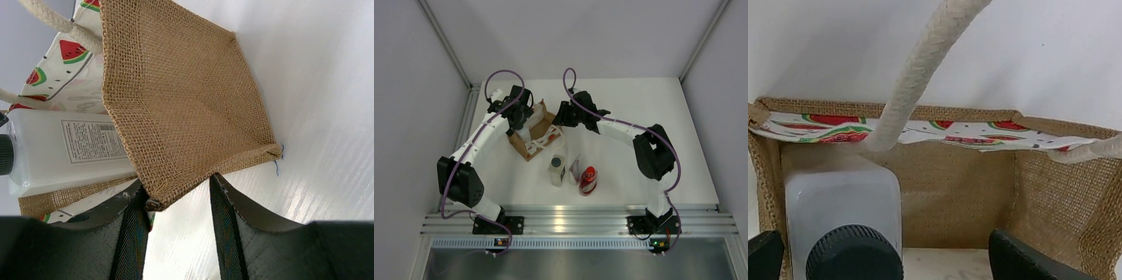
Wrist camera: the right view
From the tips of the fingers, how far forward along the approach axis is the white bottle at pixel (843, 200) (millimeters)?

Approximately 9 millimeters

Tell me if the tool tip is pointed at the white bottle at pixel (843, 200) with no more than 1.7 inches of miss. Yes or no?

Yes

